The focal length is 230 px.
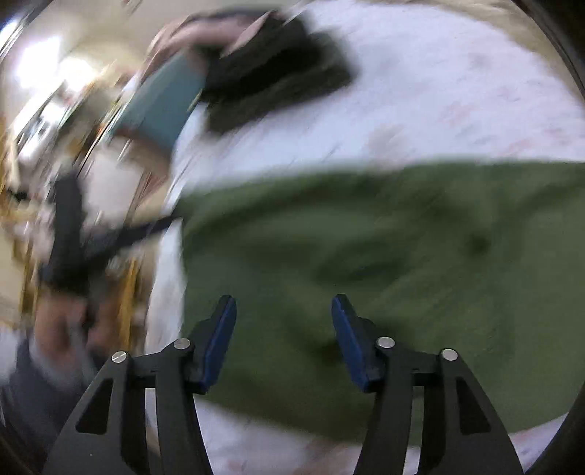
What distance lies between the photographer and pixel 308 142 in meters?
0.294

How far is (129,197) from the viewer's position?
2.119m

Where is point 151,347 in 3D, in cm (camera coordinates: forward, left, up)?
(31.7, 23.5, -18.5)

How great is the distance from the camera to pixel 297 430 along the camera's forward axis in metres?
0.167

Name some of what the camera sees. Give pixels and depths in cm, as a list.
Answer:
- green pants [384,256]: 18.2 cm

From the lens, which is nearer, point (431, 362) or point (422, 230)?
point (431, 362)

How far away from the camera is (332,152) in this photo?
0.870ft

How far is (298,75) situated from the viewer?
31.1cm

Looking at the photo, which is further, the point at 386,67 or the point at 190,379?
the point at 386,67

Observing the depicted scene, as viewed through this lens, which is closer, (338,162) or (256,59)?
(338,162)

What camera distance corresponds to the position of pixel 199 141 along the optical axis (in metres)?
0.472

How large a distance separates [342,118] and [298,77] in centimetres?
12.8

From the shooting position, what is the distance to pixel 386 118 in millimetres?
236

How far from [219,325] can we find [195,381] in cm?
3.2

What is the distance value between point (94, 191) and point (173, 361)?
2.616 meters

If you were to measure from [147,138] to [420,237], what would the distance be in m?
0.608

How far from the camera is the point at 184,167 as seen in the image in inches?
18.75

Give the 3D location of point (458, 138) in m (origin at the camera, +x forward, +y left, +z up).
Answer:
(0.174, -0.194, 0.116)
